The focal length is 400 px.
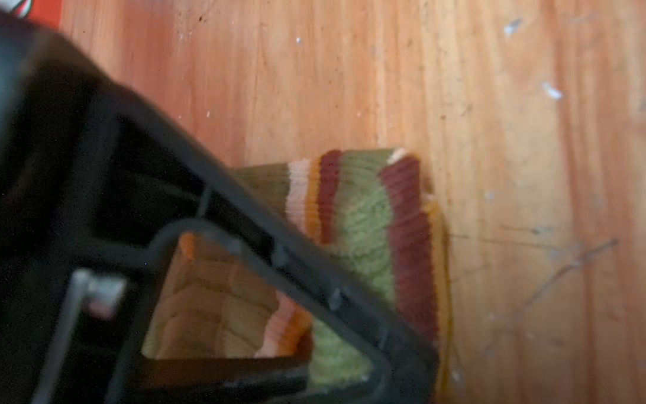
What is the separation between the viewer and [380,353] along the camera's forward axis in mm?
79

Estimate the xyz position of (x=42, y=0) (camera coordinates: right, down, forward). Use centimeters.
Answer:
(-41.7, -28.0, 62.2)

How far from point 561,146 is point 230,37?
16.6 cm

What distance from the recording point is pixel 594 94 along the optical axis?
0.08 meters

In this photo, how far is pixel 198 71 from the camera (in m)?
0.22

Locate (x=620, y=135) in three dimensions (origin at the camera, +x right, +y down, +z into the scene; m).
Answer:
(0.058, -0.012, 0.075)

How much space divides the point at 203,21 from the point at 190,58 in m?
0.02

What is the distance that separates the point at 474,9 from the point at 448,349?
8.1 cm

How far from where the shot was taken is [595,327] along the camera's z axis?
0.07 metres

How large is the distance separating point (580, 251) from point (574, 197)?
0.41 inches

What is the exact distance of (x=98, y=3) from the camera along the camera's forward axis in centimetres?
43.1

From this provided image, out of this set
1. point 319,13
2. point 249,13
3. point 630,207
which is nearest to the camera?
point 630,207

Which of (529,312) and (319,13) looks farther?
(319,13)

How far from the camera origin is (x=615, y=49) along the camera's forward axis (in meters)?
0.08

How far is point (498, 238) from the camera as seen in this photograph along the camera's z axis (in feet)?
0.30

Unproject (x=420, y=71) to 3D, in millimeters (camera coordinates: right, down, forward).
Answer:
(28, -35, 113)

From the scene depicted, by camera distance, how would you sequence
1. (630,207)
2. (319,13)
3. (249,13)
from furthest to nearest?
(249,13) > (319,13) > (630,207)

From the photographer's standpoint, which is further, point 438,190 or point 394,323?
point 438,190

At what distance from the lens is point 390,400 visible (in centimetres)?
8.4

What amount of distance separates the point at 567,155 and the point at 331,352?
0.06m

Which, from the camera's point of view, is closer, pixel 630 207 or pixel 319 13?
pixel 630 207

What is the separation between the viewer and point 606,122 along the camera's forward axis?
3.04 inches

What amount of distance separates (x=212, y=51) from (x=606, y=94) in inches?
7.32
